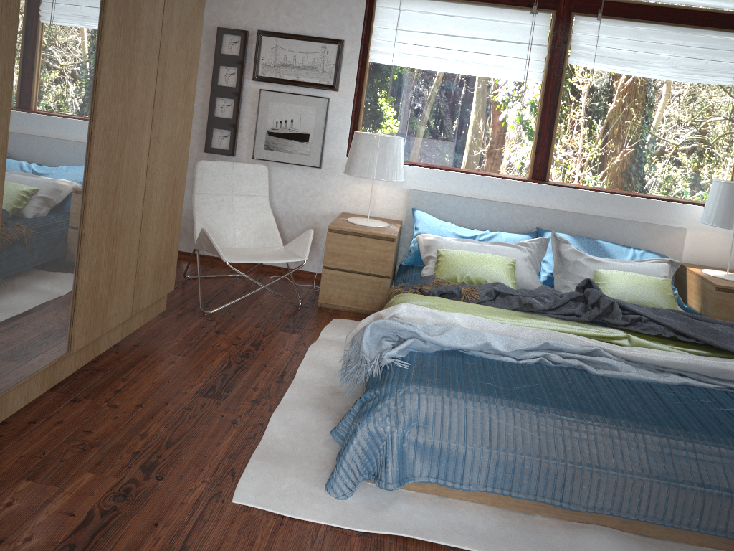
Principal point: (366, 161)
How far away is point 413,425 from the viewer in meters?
2.07

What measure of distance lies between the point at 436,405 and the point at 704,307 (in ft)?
7.81

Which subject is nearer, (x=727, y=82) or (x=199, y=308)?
(x=199, y=308)

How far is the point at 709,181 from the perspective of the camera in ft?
14.1

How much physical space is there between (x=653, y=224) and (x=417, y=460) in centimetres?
284

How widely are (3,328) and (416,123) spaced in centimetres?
310

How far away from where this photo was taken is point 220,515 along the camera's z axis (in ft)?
6.02

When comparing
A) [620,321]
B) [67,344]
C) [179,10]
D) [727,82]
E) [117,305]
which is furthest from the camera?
[727,82]

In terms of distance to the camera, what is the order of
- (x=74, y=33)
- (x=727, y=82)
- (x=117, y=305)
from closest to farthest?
(x=74, y=33) < (x=117, y=305) < (x=727, y=82)

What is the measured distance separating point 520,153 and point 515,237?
2.13ft

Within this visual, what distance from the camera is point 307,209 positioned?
4.49 meters

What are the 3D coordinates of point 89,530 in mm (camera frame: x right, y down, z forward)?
(-756, 1005, 1706)

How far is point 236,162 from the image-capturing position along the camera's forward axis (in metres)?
4.11

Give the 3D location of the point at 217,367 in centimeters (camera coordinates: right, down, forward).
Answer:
(-68, 93, 283)

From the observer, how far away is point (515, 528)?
1.95m

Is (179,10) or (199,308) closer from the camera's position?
(179,10)

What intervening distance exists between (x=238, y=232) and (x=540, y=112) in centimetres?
222

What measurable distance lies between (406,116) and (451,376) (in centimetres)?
246

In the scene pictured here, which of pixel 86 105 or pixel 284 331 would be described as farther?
pixel 284 331

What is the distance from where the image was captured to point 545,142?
441 cm

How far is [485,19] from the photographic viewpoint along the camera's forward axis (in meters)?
4.37

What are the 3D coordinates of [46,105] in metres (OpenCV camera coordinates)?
(-0.99, -0.17, 1.93)

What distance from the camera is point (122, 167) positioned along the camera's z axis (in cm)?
244
